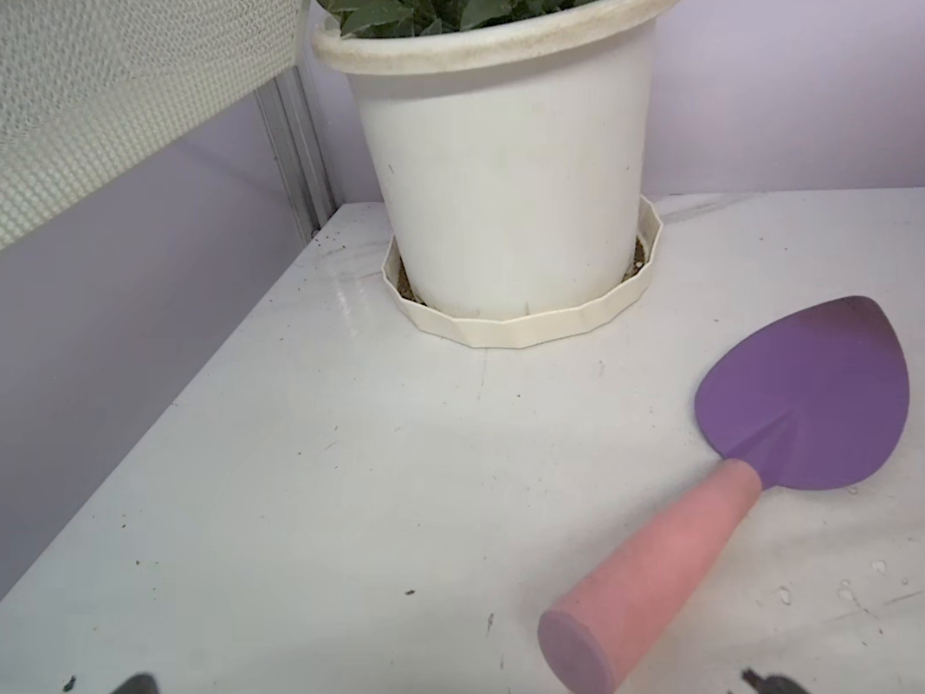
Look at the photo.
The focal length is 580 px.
Q: If you walked around to the far side and faced the camera, would the purple trowel be on your left or right relative to the pink handle?
A: Left
Q: With a depth crop keeping only points closer than some threshold, which of the purple trowel or the pink handle could be kept while the other is removed?
A: The pink handle
Q: Cropping in from just one edge, from which edge, bottom or top, would the purple trowel survive longer than the pink handle?
A: Bottom
Q: Which way could the purple trowel slide in the image and risk hitting the pink handle, left or right?
A: Left
